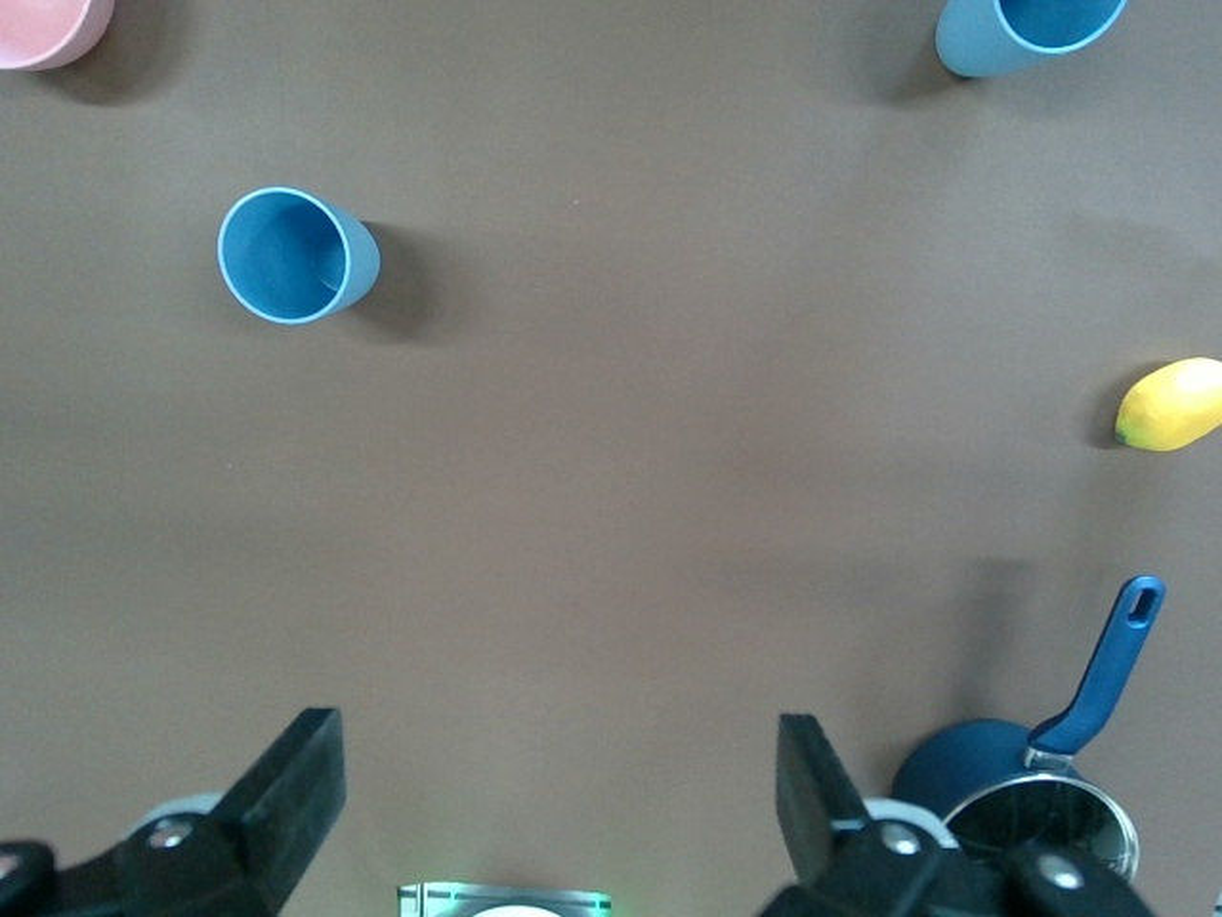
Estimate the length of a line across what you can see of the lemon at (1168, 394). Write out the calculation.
Actual size ≈ 6.2 cm
Edges: (1168, 365), (1168, 449)
Size in the image = 449 − 365 = 84 px
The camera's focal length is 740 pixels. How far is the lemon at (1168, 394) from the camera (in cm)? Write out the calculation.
Distance from the camera = focal length × actual size / size in the image = 740 × 6.2 / 84 = 54.6 cm
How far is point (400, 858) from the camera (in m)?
0.674
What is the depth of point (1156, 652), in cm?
62.9
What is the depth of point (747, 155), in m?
0.524
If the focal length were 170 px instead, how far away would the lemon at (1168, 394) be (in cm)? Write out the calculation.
Distance from the camera = focal length × actual size / size in the image = 170 × 6.2 / 84 = 12.5 cm
